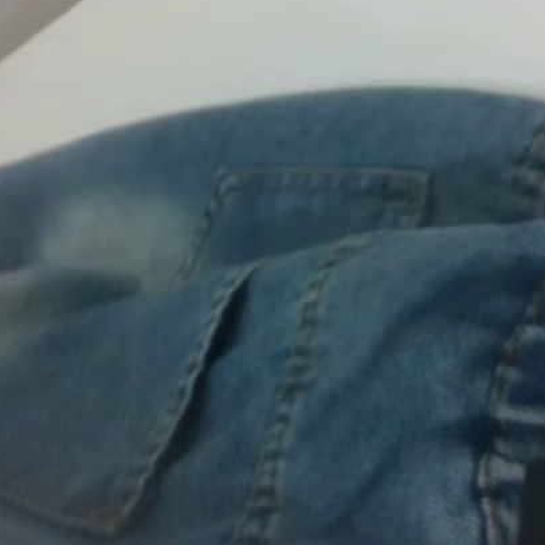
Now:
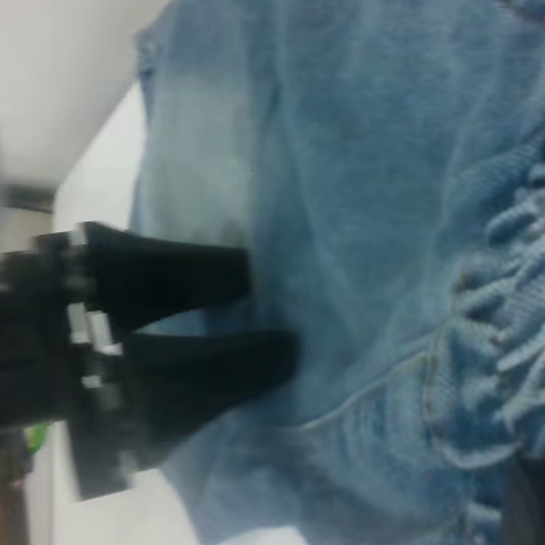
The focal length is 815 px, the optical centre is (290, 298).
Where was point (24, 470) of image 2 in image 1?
out of view
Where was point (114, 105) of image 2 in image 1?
out of view
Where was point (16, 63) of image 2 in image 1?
out of view
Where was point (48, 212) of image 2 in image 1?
out of view
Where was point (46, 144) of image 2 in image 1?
out of view
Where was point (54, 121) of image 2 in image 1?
out of view
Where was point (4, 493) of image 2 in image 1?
out of view
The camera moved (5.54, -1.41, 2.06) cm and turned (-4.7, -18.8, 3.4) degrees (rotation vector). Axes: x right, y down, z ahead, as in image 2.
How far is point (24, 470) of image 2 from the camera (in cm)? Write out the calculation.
Same point in image 1: out of view, so can't triangulate
Estimated depth ≈ 210.9 cm
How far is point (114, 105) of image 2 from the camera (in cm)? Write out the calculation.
Same point in image 1: out of view, so can't triangulate
Estimated depth ≈ 78.3 cm
